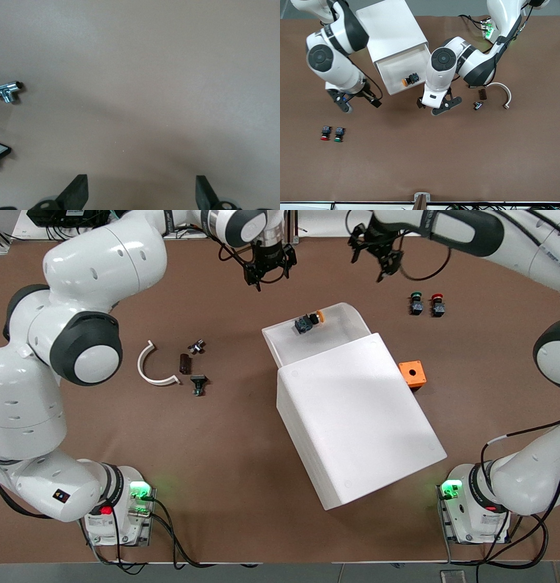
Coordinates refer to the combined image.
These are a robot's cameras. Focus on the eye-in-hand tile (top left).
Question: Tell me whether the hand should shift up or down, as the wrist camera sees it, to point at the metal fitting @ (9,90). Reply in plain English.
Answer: In the camera picture, the jaws need to travel toward the metal fitting @ (9,90) by going up.

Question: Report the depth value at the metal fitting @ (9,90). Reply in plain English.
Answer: The distance from the camera to the metal fitting @ (9,90) is 0.357 metres.

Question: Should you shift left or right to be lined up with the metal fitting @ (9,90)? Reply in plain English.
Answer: The lateral correction needed for the metal fitting @ (9,90) is to the left.

